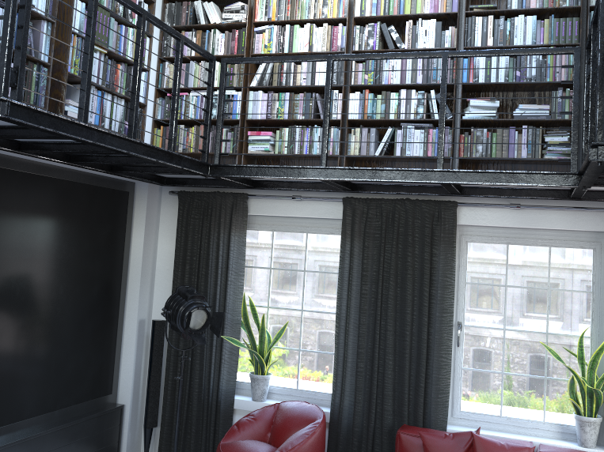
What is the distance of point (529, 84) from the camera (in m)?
5.29

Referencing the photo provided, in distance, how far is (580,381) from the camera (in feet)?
17.2

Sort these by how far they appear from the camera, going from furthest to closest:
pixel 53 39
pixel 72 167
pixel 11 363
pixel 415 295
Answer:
1. pixel 415 295
2. pixel 72 167
3. pixel 11 363
4. pixel 53 39

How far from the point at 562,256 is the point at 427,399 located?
5.06ft

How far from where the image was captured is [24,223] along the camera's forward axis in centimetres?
494

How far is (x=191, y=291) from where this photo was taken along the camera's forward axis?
5.53 m

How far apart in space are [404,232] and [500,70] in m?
1.47

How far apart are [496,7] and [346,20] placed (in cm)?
121

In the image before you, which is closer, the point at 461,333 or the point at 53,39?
the point at 53,39

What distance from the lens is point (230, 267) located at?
20.2 ft

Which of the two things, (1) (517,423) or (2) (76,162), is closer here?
(2) (76,162)

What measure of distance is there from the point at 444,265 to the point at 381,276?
1.68 ft

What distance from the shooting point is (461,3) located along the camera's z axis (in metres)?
5.58

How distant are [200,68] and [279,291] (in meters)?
2.10

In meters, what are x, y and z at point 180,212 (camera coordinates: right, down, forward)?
(-1.10, -0.12, 6.33)

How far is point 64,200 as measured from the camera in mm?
5341

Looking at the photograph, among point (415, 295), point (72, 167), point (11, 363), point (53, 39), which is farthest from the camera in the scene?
point (415, 295)

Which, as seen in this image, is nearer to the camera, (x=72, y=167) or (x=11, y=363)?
(x=11, y=363)

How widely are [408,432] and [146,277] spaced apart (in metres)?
2.64

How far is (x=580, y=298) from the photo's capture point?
215 inches

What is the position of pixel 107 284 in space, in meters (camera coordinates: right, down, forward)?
(-1.65, 0.50, 5.95)

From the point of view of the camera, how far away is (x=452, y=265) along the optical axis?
18.3ft

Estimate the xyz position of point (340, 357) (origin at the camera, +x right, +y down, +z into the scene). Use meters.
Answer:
(0.32, 1.07, 5.79)
